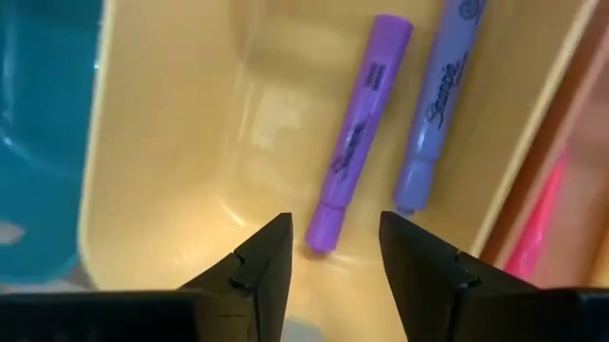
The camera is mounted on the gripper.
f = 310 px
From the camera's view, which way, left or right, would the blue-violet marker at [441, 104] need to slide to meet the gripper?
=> Left
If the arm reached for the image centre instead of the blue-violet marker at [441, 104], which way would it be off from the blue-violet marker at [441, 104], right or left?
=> Left
